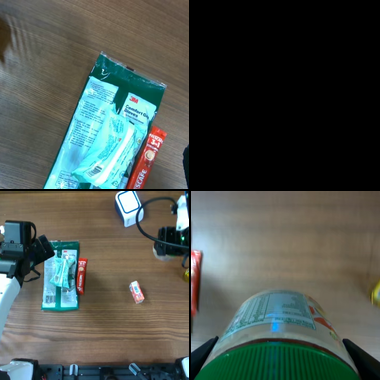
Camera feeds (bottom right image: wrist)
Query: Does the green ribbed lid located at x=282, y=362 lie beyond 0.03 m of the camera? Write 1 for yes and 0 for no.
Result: 1
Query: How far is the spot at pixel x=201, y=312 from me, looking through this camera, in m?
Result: 0.411
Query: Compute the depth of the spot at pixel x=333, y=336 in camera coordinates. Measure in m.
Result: 0.076
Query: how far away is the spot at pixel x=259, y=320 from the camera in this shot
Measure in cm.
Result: 7.3
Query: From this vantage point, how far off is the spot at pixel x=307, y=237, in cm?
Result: 36.8
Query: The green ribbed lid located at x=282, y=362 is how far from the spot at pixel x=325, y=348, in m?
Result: 0.019
